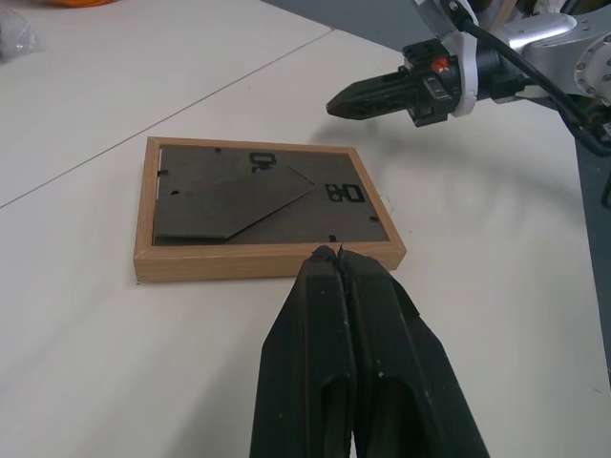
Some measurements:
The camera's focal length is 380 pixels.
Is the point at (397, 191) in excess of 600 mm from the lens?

no

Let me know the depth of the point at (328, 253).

90 mm

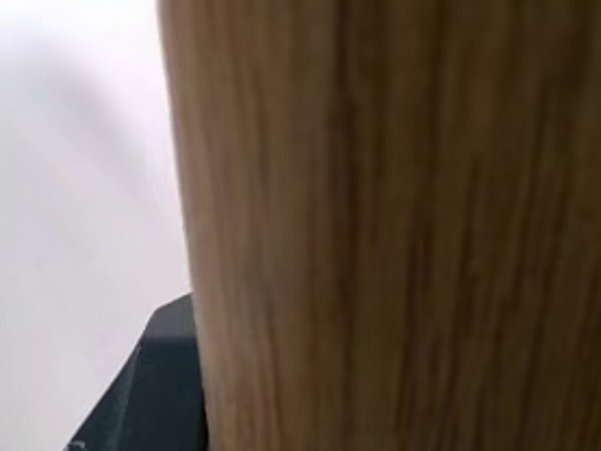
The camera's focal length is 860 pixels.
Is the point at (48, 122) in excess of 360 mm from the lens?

no

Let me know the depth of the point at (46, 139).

246 mm

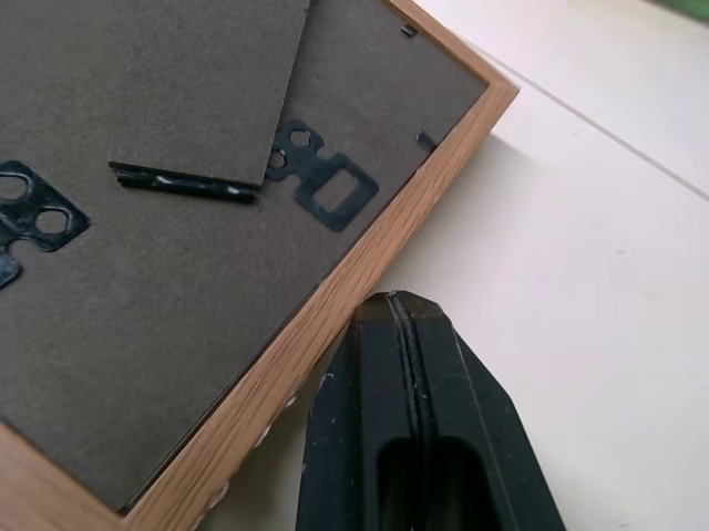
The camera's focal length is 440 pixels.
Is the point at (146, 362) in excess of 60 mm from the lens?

yes

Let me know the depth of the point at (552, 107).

196 mm

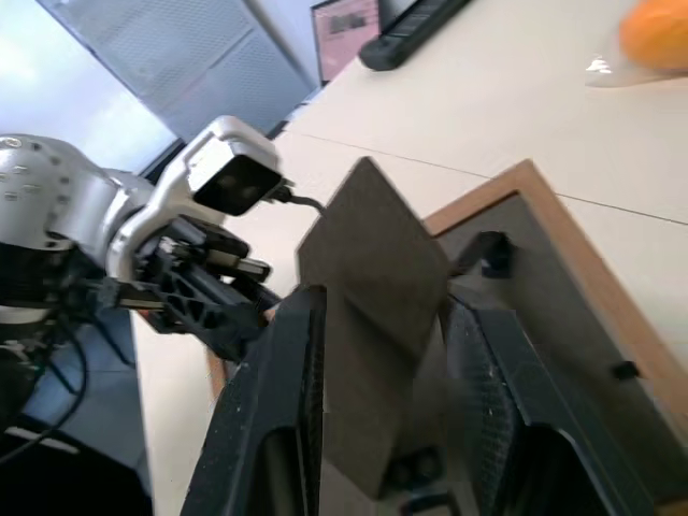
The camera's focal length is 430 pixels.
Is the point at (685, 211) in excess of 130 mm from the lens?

yes

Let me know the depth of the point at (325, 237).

116 mm

